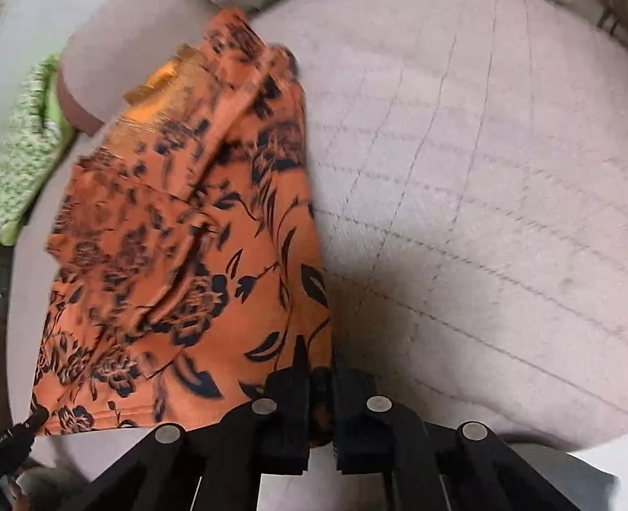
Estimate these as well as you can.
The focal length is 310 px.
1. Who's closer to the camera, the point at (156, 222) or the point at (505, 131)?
point at (505, 131)
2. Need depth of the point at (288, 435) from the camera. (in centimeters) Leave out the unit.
6.9
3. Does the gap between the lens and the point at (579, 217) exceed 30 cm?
no
